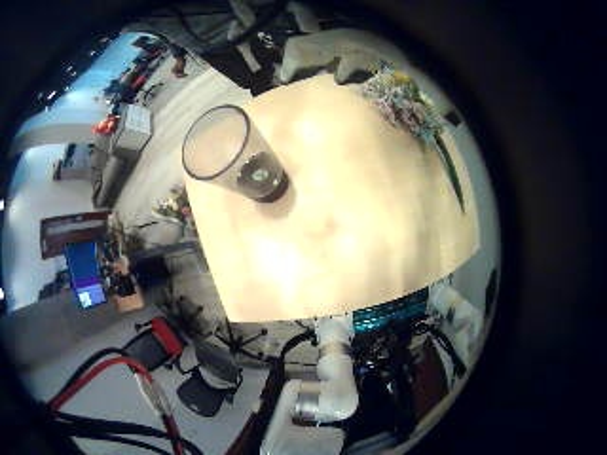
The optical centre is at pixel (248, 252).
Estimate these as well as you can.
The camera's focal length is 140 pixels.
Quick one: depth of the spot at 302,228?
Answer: 369 millimetres
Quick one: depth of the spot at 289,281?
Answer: 414 millimetres
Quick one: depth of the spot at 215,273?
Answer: 530 millimetres
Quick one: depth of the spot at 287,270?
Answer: 410 millimetres
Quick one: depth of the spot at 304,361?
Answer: 1249 millimetres
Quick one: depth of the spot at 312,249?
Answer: 369 millimetres
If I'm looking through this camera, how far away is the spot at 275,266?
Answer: 423 millimetres
